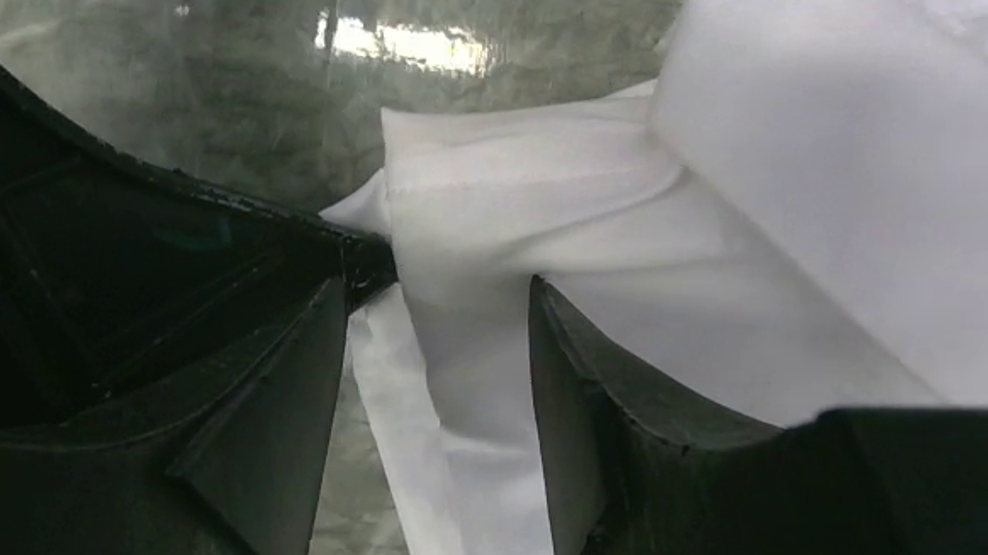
Moving straight along its axis, the tool tip reaches the level of the cloth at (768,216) after 11 millimetres.
The side of the gripper that the cloth is on is the right.
